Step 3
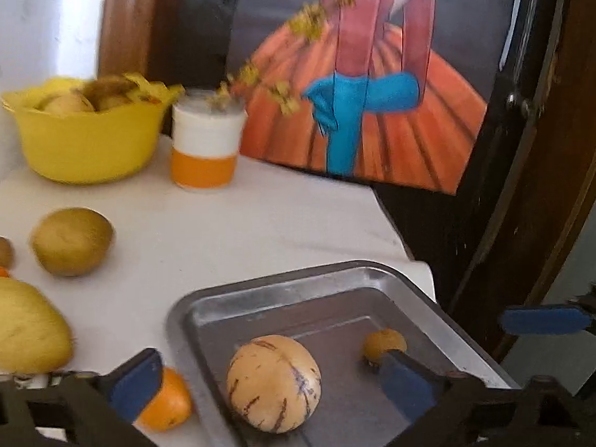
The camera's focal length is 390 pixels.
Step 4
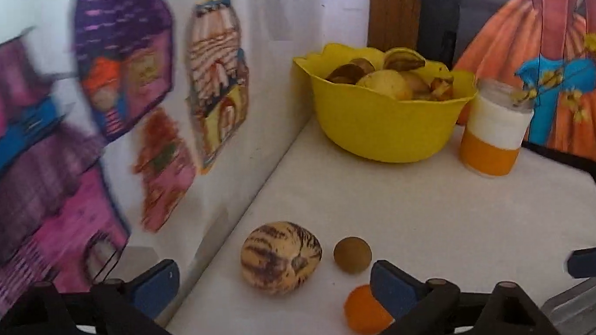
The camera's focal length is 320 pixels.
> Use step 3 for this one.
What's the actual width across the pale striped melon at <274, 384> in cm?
5.1 cm
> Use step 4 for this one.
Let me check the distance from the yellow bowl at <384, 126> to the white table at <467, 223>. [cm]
12.6 cm
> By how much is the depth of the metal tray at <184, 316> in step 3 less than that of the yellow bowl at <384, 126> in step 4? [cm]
3.9 cm
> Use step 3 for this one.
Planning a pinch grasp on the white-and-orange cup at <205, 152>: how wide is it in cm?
7.6 cm
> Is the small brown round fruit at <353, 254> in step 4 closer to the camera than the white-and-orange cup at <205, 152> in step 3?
yes
